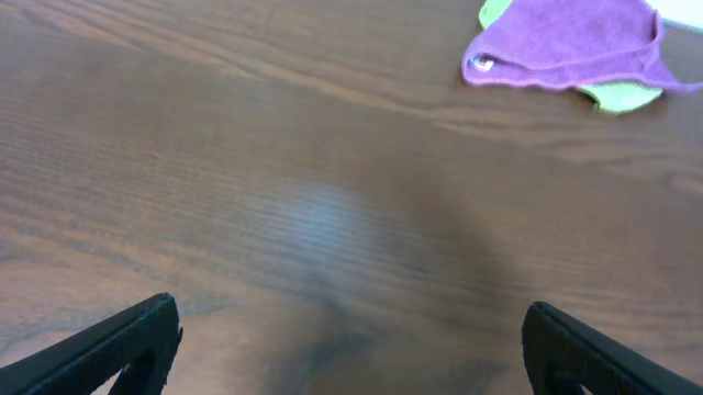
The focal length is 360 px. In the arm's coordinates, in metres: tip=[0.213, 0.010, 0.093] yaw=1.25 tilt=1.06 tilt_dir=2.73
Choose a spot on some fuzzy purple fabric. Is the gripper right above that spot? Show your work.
Fuzzy purple fabric: at (560, 44)
Going straight down, the gripper lands at: (315, 386)
Offset right in the picture ~ 0.232 m
Offset up in the picture ~ 0.315 m
Picture right, in the arm's axes = (cos(yaw), sin(yaw)) = (cos(1.25), sin(1.25)) = (0.315, 0.949)
Picture up, in the arm's axes = (-sin(yaw), cos(yaw)) = (-0.949, 0.315)
Move = offset right * picture right + offset up * picture up = 0.232 * (0.315, 0.949) + 0.315 * (-0.949, 0.315) = (-0.226, 0.319) m
Target = tip + move = (0.213, 0.010) + (-0.226, 0.319) = (-0.013, 0.329) m
Length of the move = sqrt((-0.226)**2 + 0.319**2) = 0.391 m
Lined up (within 0.02 m)? 0.391 >= 0.02, so no
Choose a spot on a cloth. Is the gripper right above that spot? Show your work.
Cloth: at (621, 97)
Going straight down, the gripper lands at: (315, 386)
Offset right in the picture ~ 0.285 m
Offset up in the picture ~ 0.258 m
Picture right, in the arm's axes = (cos(yaw), sin(yaw)) = (cos(1.25), sin(1.25)) = (0.315, 0.949)
Picture up, in the arm's axes = (-sin(yaw), cos(yaw)) = (-0.949, 0.315)
Move = offset right * picture right + offset up * picture up = 0.285 * (0.315, 0.949) + 0.258 * (-0.949, 0.315) = (-0.155, 0.352) m
Target = tip + move = (0.213, 0.010) + (-0.155, 0.352) = (0.058, 0.362) m
Length of the move = sqrt((-0.155)**2 + 0.352**2) = 0.385 m
Lined up (within 0.02 m)? 0.385 >= 0.02, so no
